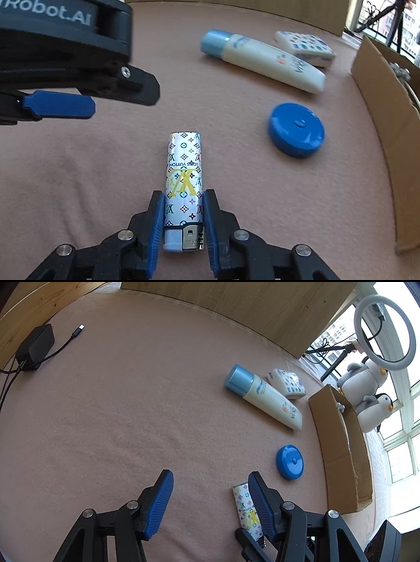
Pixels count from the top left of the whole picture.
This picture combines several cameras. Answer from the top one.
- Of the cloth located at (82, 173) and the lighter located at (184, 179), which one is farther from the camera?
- the cloth
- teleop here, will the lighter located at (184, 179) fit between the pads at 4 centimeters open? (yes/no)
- yes
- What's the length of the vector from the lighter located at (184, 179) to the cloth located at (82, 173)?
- 80 millimeters
